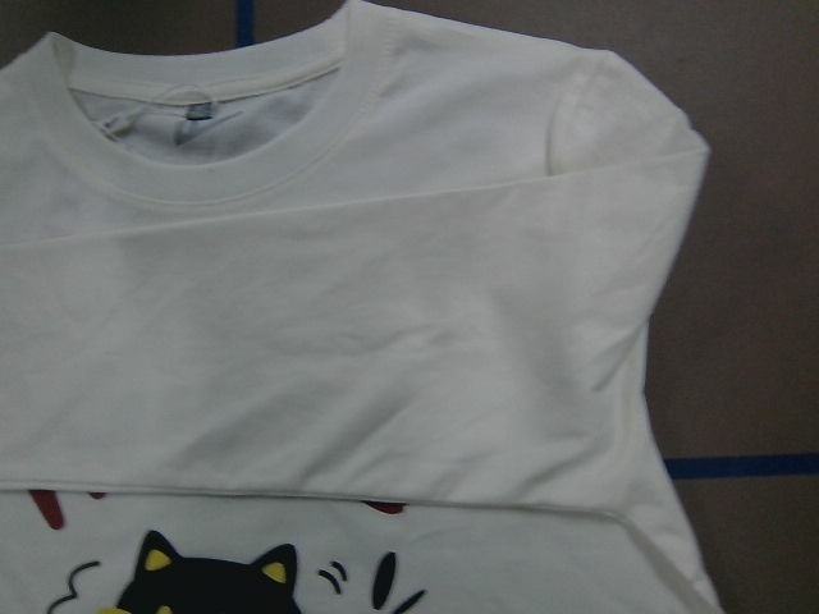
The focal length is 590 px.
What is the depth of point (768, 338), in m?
0.28
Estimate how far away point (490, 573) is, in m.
0.28
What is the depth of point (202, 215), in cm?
31.0
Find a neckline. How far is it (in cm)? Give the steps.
Position in the image: (348, 41)
Endpoints: (44, 127), (374, 91)
Size in pixels = √((374 - 44)² + (127 - 91)²) = 332 px
Physical size ≈ 18.1 cm
Depth = focal length · physical size / size in pixels = 590 · 18.1 / 332 = 32.2 cm
